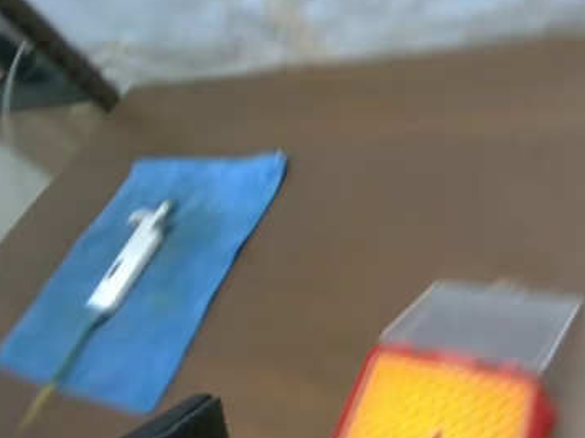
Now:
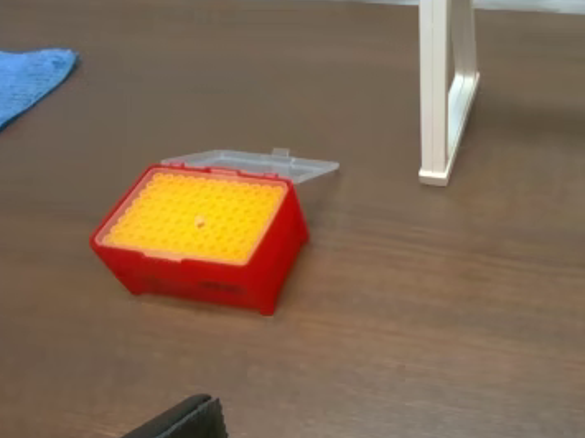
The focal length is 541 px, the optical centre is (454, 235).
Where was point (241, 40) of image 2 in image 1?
[436, 111]
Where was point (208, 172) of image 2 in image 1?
[437, 358]
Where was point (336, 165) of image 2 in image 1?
[579, 302]
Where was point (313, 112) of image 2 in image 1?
[533, 212]
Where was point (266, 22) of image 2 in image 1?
[459, 81]
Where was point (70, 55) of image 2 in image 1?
[279, 159]
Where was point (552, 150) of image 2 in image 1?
out of view
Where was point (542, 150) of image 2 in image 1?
out of view
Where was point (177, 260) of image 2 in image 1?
out of view
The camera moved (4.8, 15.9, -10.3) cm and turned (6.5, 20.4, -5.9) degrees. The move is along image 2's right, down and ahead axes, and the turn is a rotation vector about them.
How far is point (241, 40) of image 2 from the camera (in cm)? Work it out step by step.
Same point in image 1: (436, 111)
Lens distortion: small
Corrected for the turn = (436, 111) rotated by (-6.5, -20.4, 5.9) degrees = (246, 156)
Shift in y = 156 - 40 = 116 px
Pixels from centre = 156 - 235 = -79 px
Depth = (focal length * move down - pixels from centre * move ahead) / shift = (541 * 15.9 - (-79) * (-10.3)) / 116 = (8601.9 - 813.7) / 116 = 7788.2 / 116 = 67.1 cm
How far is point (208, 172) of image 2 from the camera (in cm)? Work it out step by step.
Same point in image 1: (437, 358)
Lens distortion: small
Corrected for the turn = (437, 358) rotated by (-6.5, -20.4, 5.9) degrees = (211, 425)
Shift in y = 425 - 172 = 253 px
Pixels from centre = 425 - 235 = 190 px
Depth = (focal length * move down - pixels from centre * move ahead) / shift = (541 * 15.9 - 190 * (-10.3)) / 253 = (8601.9 - (-1957)) / 253 = 10558.9 / 253 = 41.7 cm
